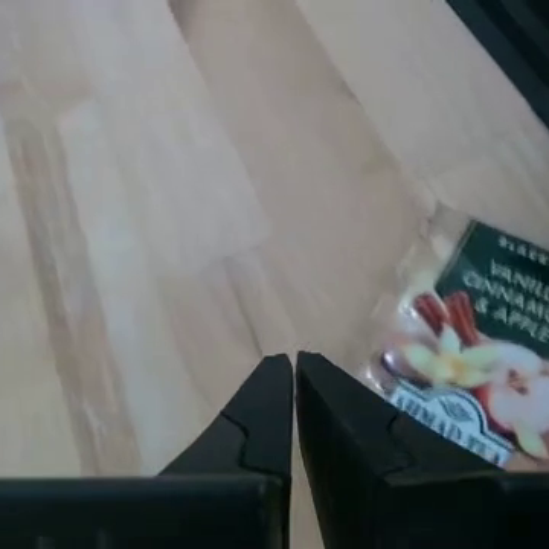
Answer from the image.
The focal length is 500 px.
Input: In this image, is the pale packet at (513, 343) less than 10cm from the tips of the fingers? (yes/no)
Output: yes
